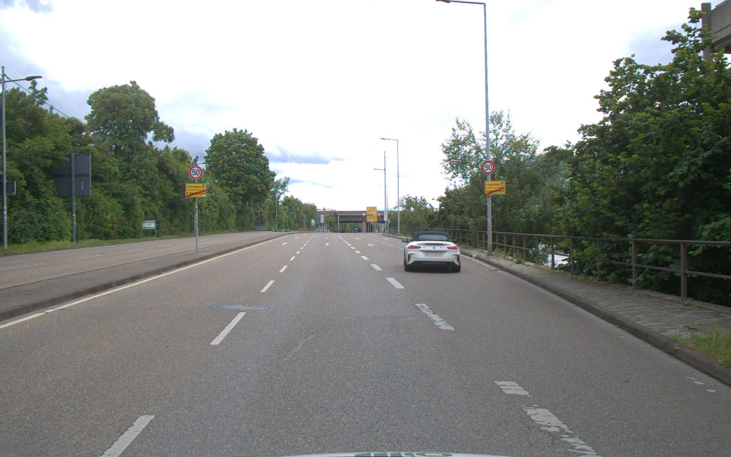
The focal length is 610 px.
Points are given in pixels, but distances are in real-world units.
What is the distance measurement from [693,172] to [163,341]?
9697 mm

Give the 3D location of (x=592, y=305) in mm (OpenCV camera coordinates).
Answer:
(4092, 1418, 11386)

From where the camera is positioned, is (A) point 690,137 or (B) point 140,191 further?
(B) point 140,191

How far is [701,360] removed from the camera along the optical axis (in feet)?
22.6

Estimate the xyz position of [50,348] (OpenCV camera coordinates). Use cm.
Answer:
(-388, 142, 743)

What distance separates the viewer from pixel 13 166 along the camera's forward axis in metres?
29.4

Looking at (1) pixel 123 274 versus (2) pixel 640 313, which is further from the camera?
(1) pixel 123 274

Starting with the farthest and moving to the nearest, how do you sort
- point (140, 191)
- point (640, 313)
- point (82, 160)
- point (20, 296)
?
point (140, 191) > point (82, 160) > point (20, 296) > point (640, 313)

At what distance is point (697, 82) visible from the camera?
40.8ft

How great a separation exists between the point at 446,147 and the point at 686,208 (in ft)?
84.2

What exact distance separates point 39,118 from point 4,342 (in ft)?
105

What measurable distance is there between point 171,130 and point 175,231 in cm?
1006

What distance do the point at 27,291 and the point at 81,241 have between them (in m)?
28.8

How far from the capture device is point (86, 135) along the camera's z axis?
51832 mm

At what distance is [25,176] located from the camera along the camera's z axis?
31.4 m

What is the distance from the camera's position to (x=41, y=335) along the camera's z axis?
8.23 m

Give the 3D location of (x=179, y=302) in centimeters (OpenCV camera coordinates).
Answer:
(-368, 141, 1177)

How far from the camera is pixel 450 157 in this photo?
3911cm

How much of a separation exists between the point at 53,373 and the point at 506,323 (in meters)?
6.40

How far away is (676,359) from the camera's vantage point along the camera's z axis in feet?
23.5

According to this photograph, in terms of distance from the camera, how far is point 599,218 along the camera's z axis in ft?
46.6

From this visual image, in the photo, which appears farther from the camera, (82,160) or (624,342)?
(82,160)

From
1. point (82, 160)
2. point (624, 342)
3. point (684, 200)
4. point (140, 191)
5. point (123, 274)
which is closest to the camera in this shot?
point (624, 342)
